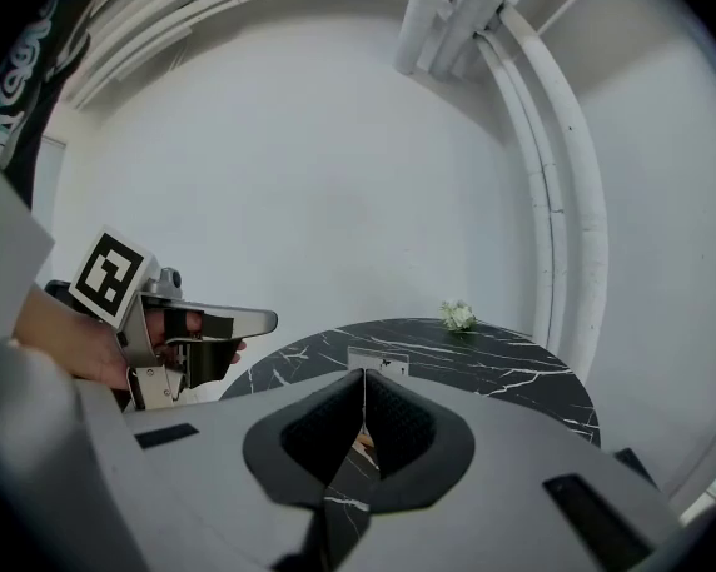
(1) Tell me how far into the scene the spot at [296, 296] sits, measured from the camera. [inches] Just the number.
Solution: 30.4
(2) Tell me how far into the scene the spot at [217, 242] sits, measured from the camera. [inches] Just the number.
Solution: 29.4
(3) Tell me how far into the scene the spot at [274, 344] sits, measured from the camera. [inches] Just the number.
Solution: 31.5
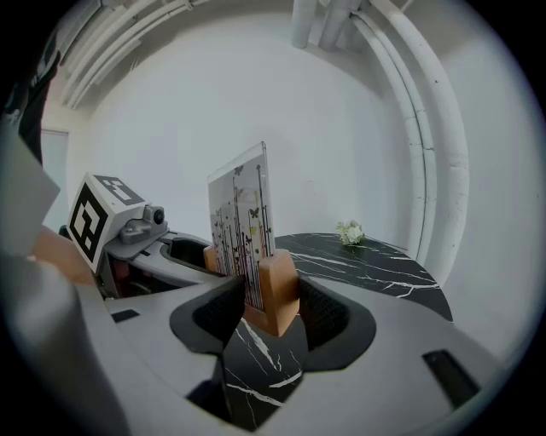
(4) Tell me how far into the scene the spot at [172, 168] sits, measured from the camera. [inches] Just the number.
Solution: 26.3
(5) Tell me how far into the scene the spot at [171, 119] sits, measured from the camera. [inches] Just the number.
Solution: 23.7
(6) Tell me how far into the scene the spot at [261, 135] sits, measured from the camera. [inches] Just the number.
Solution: 24.3
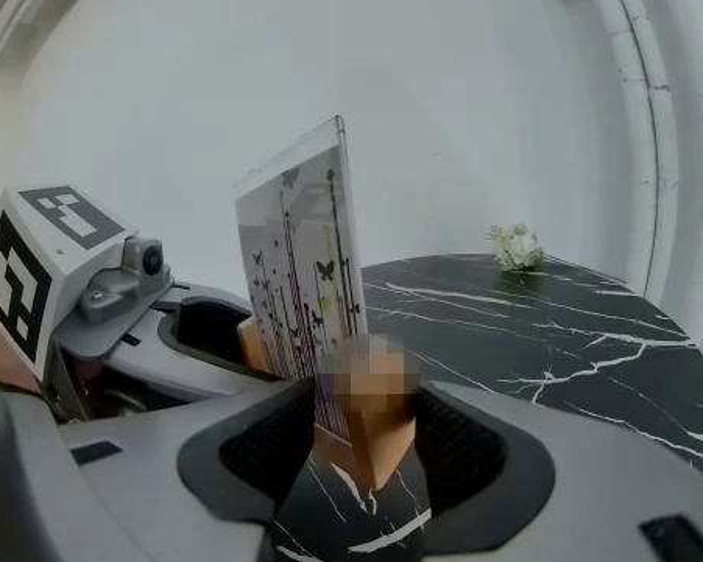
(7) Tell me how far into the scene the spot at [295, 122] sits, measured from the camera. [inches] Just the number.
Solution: 22.8
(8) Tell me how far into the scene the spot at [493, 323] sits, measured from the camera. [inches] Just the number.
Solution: 12.1
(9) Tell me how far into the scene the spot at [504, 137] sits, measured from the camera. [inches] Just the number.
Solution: 20.2
